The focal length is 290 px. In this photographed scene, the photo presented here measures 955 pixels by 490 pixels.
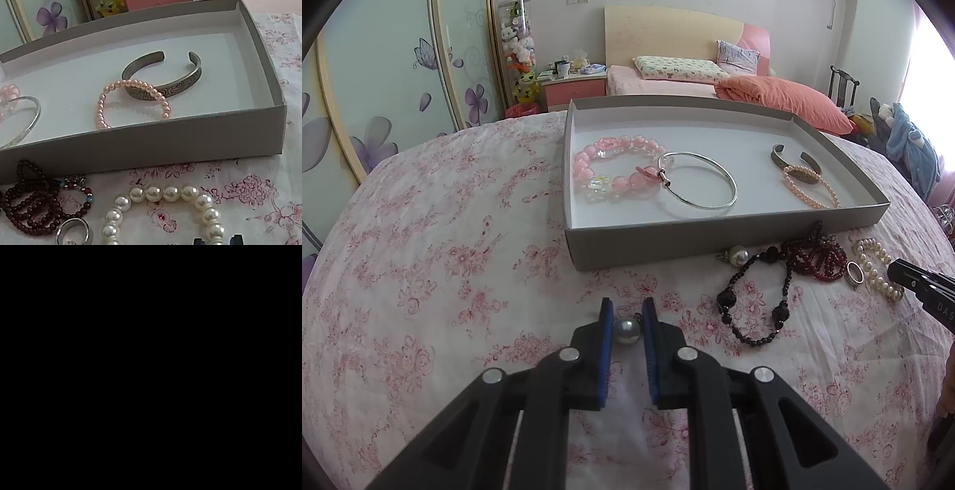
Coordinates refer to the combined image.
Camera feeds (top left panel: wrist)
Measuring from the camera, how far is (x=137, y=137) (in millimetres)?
149

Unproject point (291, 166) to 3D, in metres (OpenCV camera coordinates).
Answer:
(0.076, 0.022, 0.141)

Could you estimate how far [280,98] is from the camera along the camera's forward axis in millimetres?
136

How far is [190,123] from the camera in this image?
139 millimetres

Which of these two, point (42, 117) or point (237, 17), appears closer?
point (42, 117)

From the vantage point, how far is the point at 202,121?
0.450 feet

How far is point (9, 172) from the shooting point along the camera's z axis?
7.14 inches

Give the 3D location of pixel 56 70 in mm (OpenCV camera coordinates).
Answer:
(-111, -63, 319)

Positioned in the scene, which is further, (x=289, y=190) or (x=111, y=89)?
(x=111, y=89)

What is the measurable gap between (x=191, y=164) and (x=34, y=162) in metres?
0.10

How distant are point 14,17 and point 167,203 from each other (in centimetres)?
162.2

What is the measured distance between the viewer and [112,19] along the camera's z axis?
1.054ft

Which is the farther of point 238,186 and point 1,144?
point 1,144

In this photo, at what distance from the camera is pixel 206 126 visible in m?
0.14

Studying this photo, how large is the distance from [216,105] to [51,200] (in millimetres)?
125

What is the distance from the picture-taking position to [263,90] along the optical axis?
0.18m

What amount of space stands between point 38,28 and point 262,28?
1620 mm
